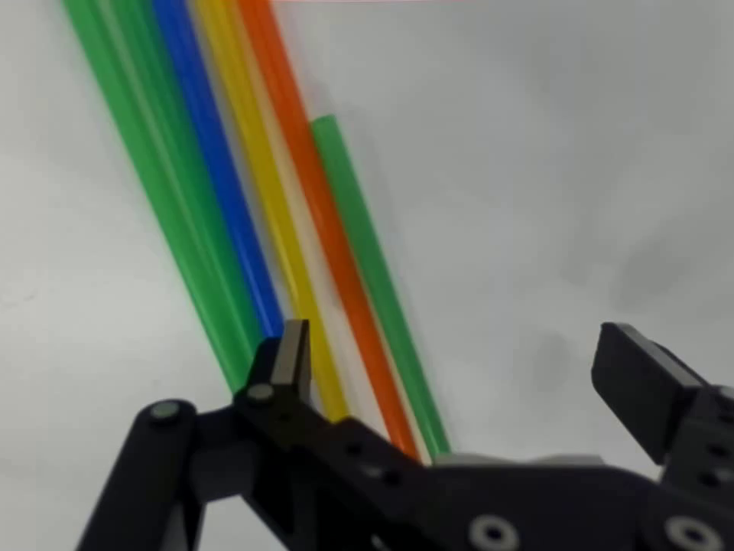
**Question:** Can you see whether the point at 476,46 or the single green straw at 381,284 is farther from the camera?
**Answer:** The single green straw at 381,284.

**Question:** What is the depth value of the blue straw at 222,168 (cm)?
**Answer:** About 14.5cm.

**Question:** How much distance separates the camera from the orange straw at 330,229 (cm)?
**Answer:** About 15.4cm.

